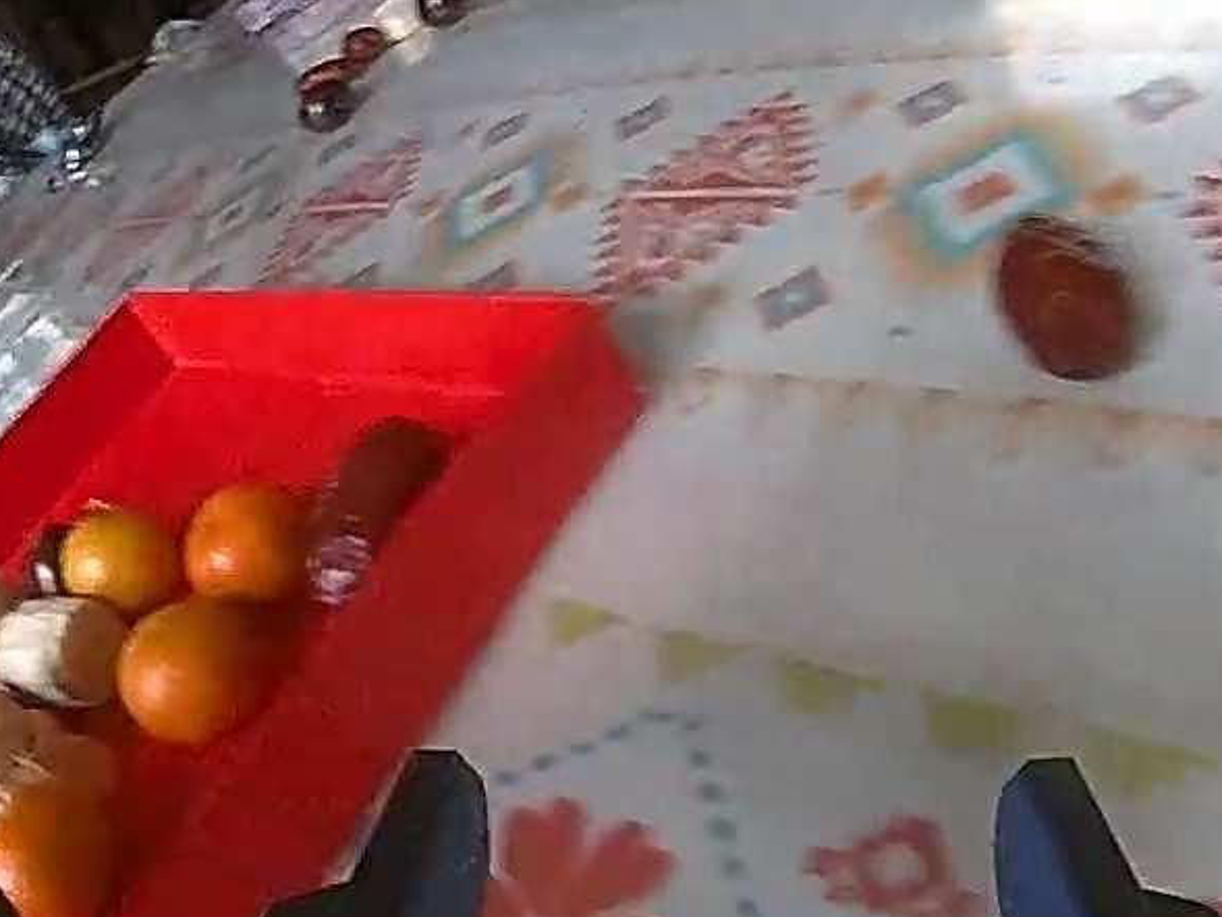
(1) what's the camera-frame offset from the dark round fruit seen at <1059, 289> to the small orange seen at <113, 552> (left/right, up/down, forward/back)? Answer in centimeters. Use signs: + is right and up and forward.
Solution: (-22.8, -5.9, 6.4)
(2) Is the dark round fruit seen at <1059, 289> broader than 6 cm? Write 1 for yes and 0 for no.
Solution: 0
